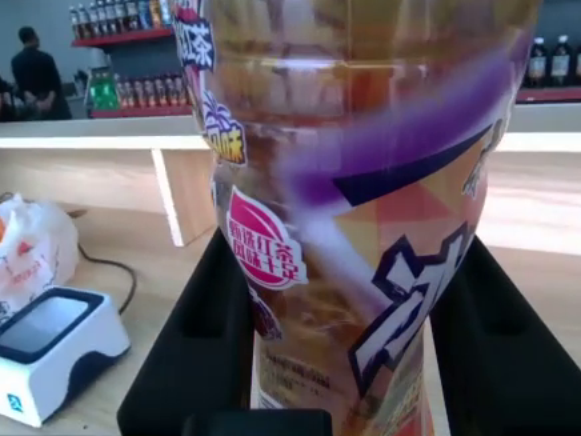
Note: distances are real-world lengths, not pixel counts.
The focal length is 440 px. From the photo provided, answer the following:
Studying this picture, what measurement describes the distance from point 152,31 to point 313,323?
8.465 ft

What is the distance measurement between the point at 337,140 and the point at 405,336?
0.05 m

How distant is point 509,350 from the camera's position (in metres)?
0.07

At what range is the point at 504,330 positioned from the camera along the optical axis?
8.1 cm

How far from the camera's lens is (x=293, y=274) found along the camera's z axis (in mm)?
79

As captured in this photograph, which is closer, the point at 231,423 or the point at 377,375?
the point at 231,423

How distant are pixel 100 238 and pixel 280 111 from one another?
0.80 metres

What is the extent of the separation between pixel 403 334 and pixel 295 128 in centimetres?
4.8

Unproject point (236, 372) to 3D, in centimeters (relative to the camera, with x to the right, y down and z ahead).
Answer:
(-0.9, 2.6, 7.4)

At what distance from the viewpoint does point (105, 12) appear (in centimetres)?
236.0

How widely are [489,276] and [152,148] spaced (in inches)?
24.12

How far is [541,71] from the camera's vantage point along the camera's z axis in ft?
5.66

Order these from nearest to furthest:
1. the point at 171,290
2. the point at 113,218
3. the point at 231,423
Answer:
the point at 231,423
the point at 171,290
the point at 113,218

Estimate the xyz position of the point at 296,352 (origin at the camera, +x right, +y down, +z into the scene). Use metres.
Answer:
(0.001, 0.028, 0.091)

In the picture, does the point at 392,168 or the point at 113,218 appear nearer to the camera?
the point at 392,168

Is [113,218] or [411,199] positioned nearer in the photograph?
[411,199]

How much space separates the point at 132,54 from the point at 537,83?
2.27m

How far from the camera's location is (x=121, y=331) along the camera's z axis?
46.2cm

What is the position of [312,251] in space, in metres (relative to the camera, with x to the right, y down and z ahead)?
(0.004, 0.006, 0.075)

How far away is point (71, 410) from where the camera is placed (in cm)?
40.9

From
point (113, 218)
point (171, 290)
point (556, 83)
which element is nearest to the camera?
point (171, 290)

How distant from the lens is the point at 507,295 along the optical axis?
0.09 metres

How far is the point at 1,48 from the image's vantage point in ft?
11.84
